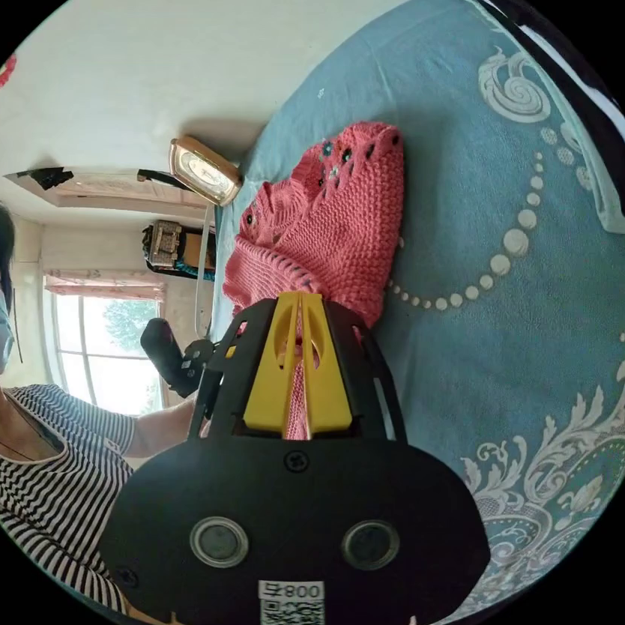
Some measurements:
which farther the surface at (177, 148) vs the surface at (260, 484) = the surface at (177, 148)
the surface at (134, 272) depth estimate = 2339 mm
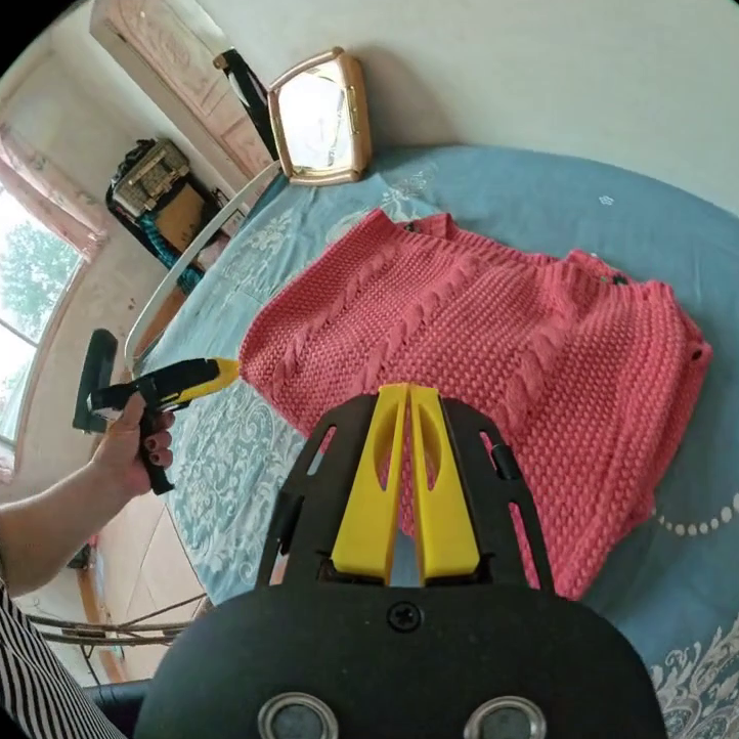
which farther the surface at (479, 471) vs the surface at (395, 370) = the surface at (395, 370)
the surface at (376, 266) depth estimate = 403 mm
